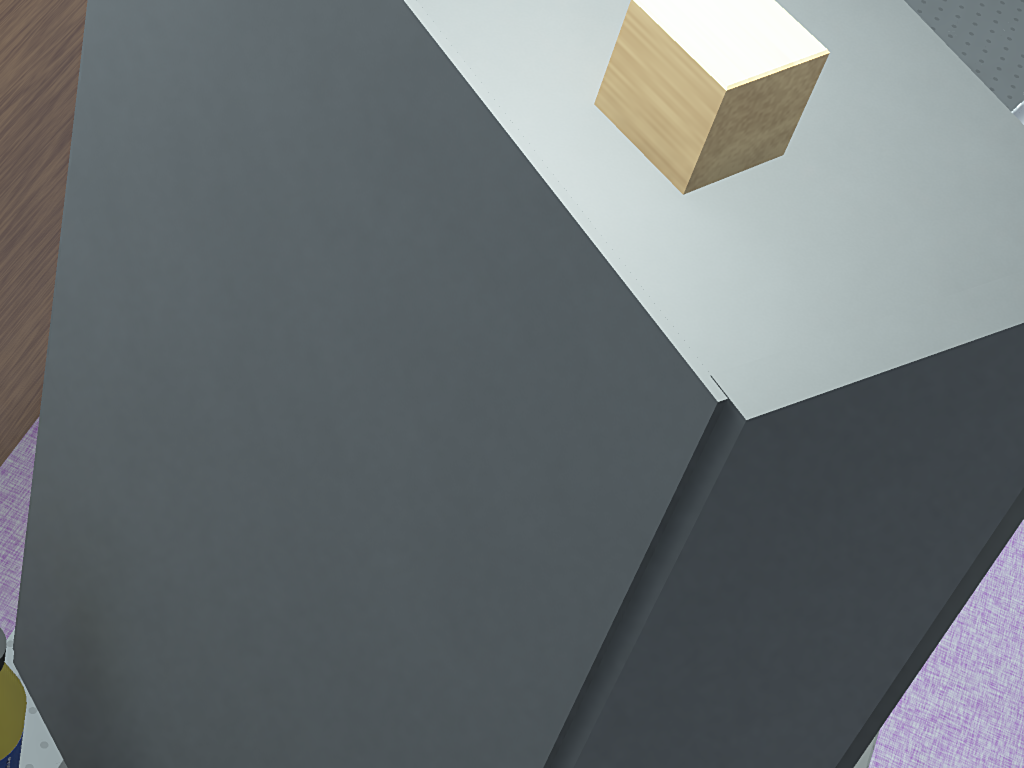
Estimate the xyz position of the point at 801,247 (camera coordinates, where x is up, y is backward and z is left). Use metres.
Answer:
(0.040, -0.620, -0.086)

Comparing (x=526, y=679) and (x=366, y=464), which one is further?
(x=366, y=464)

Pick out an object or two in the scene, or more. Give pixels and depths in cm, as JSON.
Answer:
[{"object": "block", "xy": [709, 85], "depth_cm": 59.7}]

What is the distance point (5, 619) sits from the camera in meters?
2.08

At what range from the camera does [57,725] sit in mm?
1173

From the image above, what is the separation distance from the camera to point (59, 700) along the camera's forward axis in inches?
45.55

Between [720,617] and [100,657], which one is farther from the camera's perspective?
[100,657]

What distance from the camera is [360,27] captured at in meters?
0.68

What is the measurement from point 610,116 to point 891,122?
0.10 metres

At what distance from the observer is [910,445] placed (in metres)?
0.65

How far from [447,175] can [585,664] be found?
0.527 ft

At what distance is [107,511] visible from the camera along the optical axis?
100.8cm

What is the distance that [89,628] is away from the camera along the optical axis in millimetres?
1079

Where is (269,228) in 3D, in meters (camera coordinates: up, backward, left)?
(0.057, -0.776, 0.090)

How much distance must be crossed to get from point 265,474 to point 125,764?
315 millimetres

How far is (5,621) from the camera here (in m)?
2.08

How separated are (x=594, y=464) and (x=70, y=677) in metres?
0.58

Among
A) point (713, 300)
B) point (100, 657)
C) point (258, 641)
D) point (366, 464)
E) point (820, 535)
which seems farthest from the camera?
point (100, 657)
